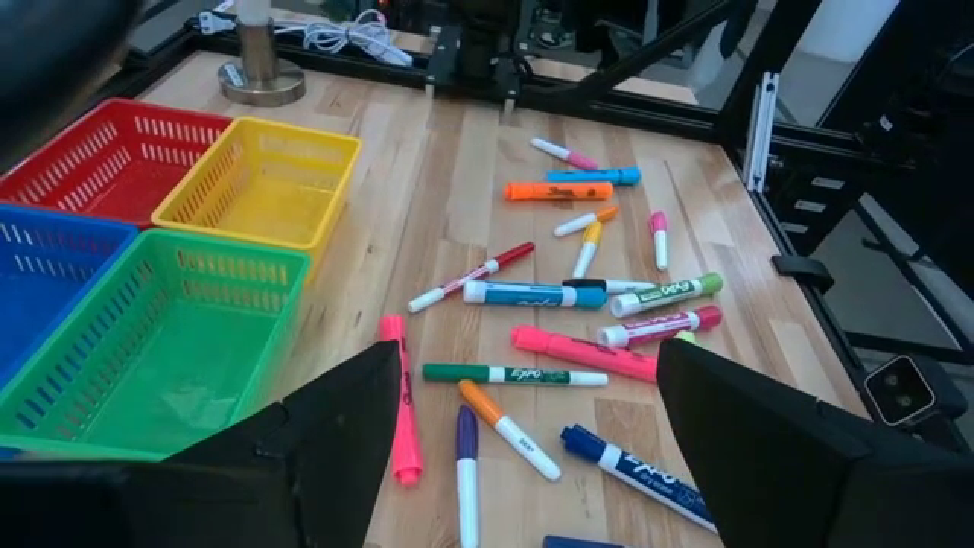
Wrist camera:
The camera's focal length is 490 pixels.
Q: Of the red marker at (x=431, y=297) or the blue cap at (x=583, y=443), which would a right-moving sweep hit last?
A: the blue cap
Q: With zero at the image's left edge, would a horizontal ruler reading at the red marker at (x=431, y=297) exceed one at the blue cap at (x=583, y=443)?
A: no
